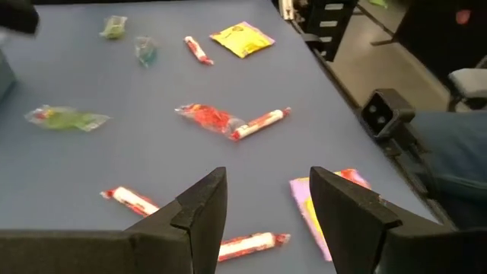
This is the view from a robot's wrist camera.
[INFO] the yellow packet lateral offset from the jaws: 0.019 m left
[INFO] jaw tip to the wrapper near (51, 117) distance: 0.284 m
[INFO] TCP approach offset of the yellow packet: 0.358 m
[INFO] wrist-cam vertical offset from the tool axis to the yellow packet: 0.075 m up
